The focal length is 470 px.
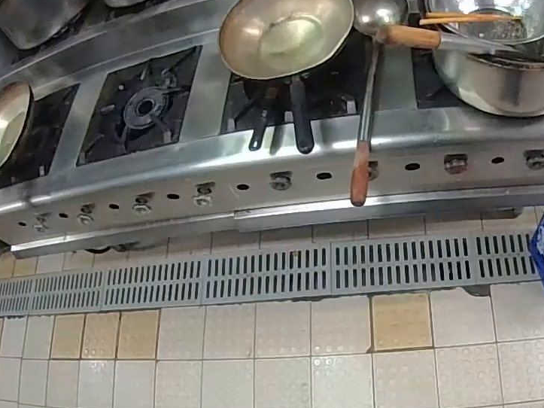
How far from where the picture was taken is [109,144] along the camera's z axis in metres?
1.046

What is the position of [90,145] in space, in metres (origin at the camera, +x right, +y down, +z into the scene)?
(-0.454, -0.151, 1.078)

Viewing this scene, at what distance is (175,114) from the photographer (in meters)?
1.058

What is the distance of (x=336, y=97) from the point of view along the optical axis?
910mm

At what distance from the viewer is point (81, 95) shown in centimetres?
119.6

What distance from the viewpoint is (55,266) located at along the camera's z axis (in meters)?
2.002

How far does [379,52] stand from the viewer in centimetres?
92.4

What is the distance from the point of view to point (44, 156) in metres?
1.121

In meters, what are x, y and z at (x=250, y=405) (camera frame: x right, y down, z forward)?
(-0.098, 0.649, 1.433)

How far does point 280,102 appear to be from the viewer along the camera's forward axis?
91.5cm

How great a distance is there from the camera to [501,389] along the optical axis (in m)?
1.181
